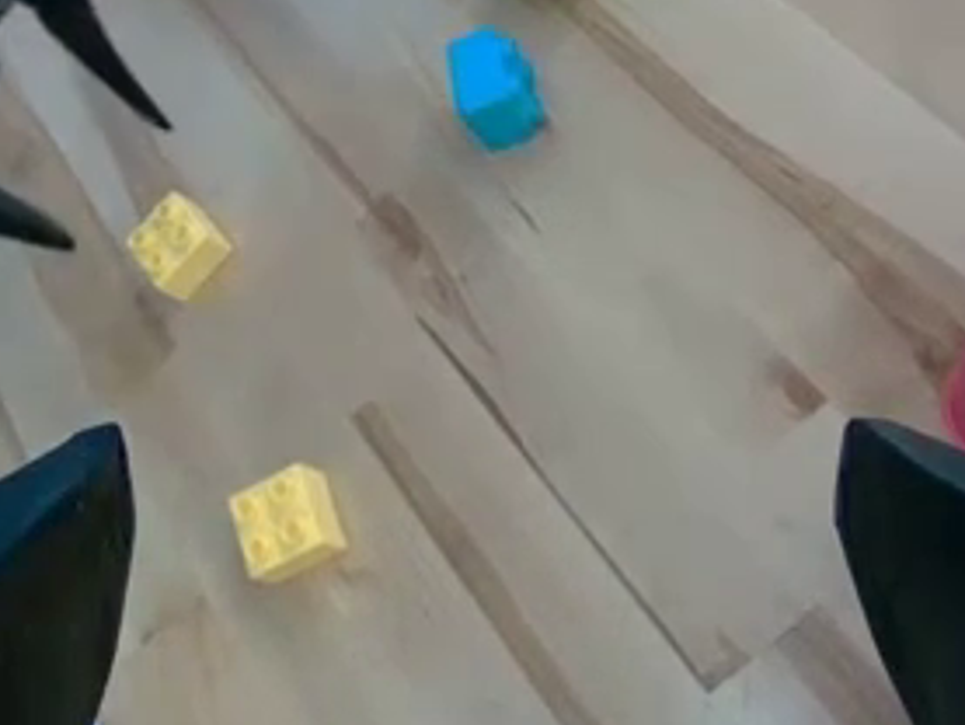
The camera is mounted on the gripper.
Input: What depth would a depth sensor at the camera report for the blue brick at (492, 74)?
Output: roughly 0.409 meters
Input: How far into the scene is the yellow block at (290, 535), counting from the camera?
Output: roughly 0.402 meters
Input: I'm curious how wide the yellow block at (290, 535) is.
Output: roughly 0.035 meters
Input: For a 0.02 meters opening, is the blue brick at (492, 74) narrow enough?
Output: no
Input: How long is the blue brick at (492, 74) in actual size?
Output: roughly 0.045 meters
